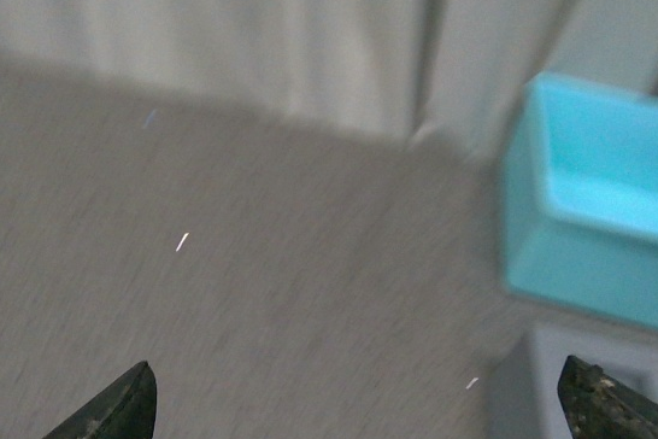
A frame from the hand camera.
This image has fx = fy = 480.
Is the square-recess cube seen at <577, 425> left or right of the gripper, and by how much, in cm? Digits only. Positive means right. +4.4
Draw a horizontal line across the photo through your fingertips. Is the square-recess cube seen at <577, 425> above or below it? below
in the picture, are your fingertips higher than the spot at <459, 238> no
